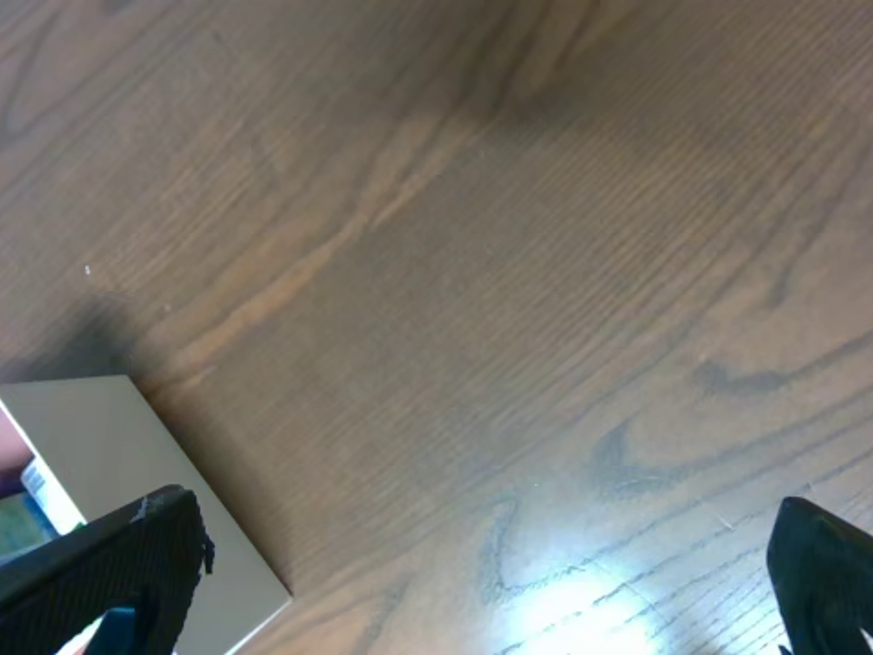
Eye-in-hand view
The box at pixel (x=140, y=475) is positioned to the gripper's left.
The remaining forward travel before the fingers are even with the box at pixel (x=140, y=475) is 205 mm.
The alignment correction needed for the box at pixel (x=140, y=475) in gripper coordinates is 201 mm to the left and 154 mm down.
